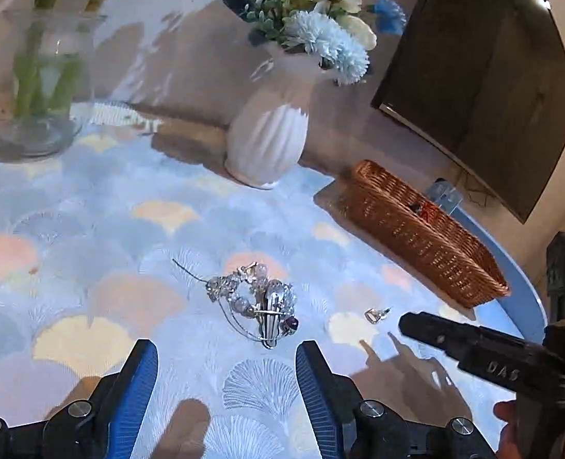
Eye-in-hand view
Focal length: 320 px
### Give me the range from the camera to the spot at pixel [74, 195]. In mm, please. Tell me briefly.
Seen from the camera, the spot at pixel [74, 195] lies at a depth of 228mm.

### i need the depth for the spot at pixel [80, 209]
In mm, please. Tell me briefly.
Along the camera's viewing axis, the spot at pixel [80, 209] is 219mm out.

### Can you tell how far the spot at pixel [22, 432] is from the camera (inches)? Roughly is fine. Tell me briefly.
In this image, the depth of the spot at pixel [22, 432] is roughly 2in.

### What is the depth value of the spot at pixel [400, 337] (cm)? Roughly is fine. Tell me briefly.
The z-distance from the camera to the spot at pixel [400, 337] is 27cm.

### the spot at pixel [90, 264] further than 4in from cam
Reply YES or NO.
YES

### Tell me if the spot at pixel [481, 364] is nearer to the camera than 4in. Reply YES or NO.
NO

